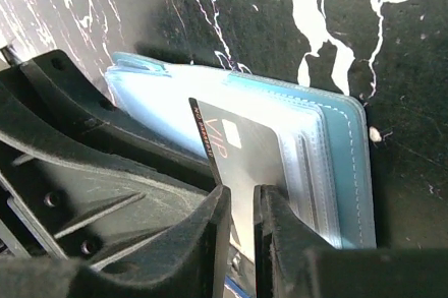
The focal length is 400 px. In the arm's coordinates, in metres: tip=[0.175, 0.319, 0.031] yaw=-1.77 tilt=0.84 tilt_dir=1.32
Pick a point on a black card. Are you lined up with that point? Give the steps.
Black card: pixel (241, 147)
Going straight down, the gripper lands at: (261, 177)
Gap right in the picture ≈ -0.011 m
Gap up in the picture ≈ 0.008 m
Picture right, in the arm's axes = (cos(yaw), sin(yaw)) = (cos(-1.77), sin(-1.77)) = (-0.198, -0.980)
Picture up, in the arm's axes = (-sin(yaw), cos(yaw)) = (0.980, -0.198)
Move = gap right · picture right + gap up · picture up = -0.011 · (-0.198, -0.980) + 0.008 · (0.980, -0.198) = (0.010, 0.009) m
Goal = tip + move = (0.175, 0.319) + (0.010, 0.009) = (0.185, 0.328) m
Distance to move = √(0.010² + 0.009²) = 0.013 m
Lined up (within 0.02 m)? 0.013 < 0.02, so yes
